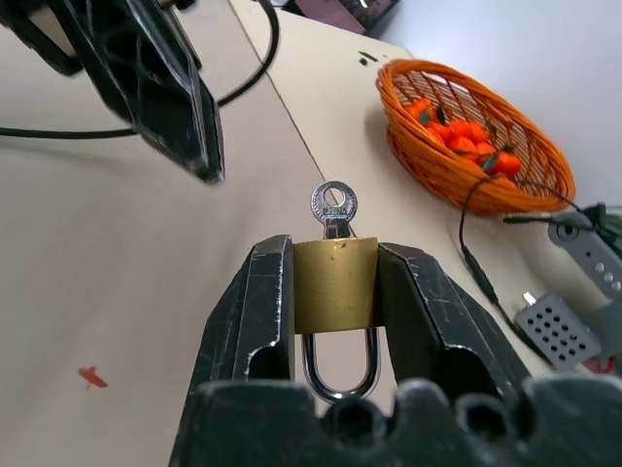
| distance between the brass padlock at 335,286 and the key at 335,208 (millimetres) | 32 |
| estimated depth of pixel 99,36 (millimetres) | 97 |
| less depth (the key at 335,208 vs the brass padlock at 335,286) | brass padlock |
